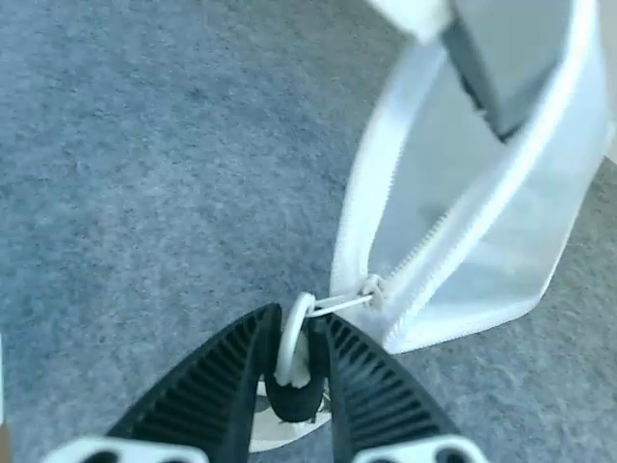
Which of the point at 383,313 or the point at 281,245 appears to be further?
the point at 281,245

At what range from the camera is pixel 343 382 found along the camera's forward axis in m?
0.10

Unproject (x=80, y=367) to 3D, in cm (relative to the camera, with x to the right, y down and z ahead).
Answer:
(-10.6, 6.0, 19.3)

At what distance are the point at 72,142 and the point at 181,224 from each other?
0.10m

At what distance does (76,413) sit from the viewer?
0.592 ft

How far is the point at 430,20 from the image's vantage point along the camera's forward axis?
93 millimetres

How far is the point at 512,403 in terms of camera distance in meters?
0.23

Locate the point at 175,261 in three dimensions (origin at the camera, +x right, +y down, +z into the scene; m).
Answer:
(-0.080, 0.017, 0.241)

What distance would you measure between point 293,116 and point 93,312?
0.22 metres

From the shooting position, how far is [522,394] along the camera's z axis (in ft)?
0.77

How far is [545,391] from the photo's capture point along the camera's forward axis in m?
0.24

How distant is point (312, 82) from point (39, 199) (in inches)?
9.61

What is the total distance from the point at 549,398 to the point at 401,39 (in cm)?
40.1

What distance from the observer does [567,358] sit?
0.26m

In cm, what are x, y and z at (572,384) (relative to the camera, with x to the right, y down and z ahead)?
(14.2, 8.6, 24.6)

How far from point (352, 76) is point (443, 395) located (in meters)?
0.31

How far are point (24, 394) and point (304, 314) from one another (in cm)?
14.1

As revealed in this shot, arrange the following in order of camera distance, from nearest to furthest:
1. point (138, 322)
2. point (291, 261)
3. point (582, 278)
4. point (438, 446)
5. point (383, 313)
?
1. point (438, 446)
2. point (383, 313)
3. point (138, 322)
4. point (291, 261)
5. point (582, 278)

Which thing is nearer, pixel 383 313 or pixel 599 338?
pixel 383 313

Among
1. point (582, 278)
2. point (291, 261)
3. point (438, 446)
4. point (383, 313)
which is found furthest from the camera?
point (582, 278)

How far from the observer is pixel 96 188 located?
26.2cm

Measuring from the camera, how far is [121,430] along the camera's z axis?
0.07m

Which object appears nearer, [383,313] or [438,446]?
[438,446]
